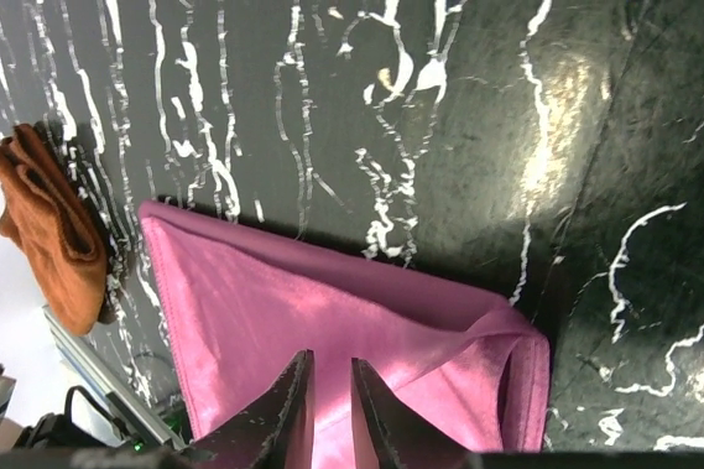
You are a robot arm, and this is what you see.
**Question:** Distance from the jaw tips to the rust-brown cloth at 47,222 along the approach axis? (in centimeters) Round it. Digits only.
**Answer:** 22

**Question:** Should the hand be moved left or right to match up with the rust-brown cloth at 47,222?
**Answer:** left

